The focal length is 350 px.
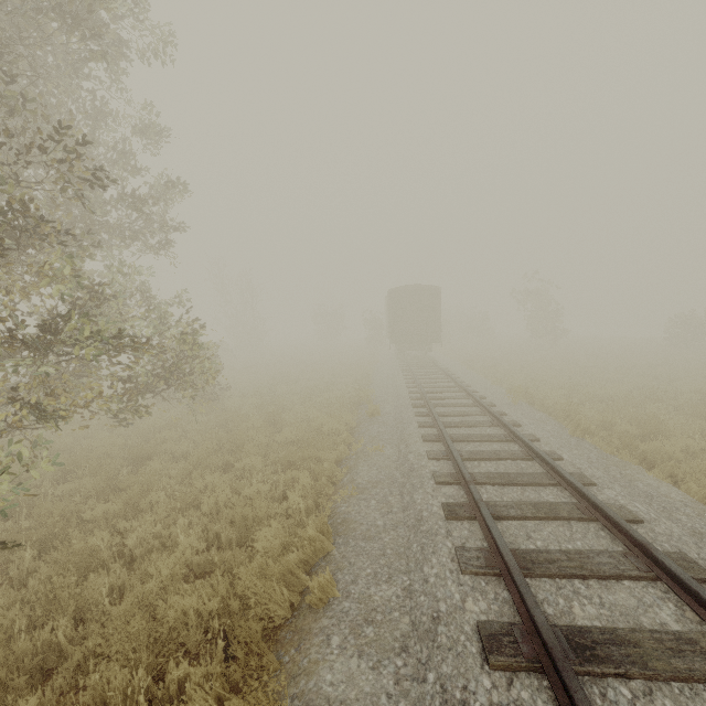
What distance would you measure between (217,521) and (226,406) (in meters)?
8.26

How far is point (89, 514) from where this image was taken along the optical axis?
225 inches

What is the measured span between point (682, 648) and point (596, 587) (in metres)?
0.75

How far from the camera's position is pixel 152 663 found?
343cm

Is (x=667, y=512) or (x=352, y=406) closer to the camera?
(x=667, y=512)

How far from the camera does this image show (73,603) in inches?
154

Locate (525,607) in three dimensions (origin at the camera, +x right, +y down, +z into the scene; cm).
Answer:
(157, 231, 321)

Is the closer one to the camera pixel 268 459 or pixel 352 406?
pixel 268 459

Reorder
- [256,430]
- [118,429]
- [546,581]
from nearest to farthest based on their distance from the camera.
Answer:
[546,581] < [256,430] < [118,429]

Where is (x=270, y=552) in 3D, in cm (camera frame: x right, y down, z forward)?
(-105, 254, 451)

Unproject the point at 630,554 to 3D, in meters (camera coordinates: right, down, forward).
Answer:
(3.07, 2.23, 3.91)

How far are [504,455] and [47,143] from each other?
1172cm

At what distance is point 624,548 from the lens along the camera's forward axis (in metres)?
4.11

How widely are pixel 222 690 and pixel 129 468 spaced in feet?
21.1

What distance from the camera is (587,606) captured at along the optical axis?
3311 mm

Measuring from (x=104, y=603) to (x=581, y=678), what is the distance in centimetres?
486

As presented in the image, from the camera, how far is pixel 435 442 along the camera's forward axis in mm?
7820

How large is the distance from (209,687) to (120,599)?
2.35 m

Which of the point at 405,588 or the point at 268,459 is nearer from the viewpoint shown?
the point at 405,588

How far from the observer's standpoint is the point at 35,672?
345cm

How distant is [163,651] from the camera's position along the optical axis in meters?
3.46

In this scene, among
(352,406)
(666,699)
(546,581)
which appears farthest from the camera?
(352,406)

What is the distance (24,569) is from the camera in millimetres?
4840
